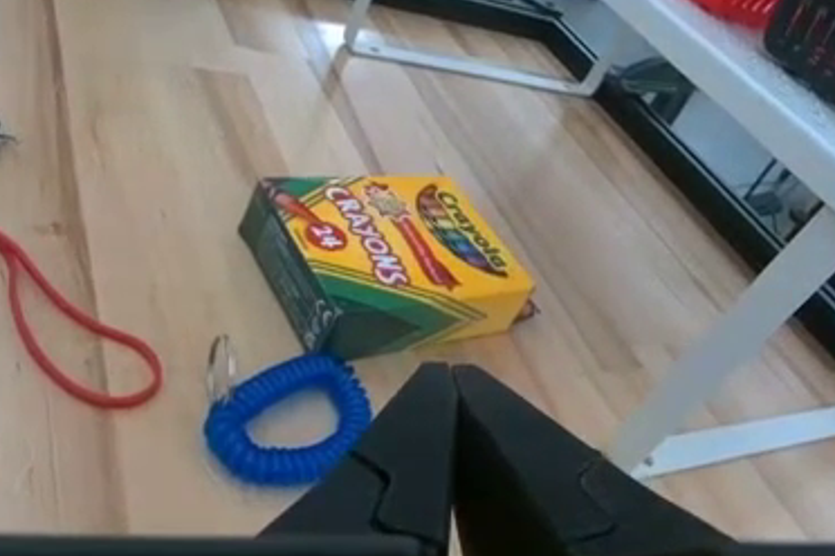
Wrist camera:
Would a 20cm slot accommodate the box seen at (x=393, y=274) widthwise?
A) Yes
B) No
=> A
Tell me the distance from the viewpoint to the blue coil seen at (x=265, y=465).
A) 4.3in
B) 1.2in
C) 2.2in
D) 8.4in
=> D
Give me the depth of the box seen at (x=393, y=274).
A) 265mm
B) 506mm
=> A
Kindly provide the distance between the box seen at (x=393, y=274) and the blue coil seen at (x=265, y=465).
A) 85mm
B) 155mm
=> A
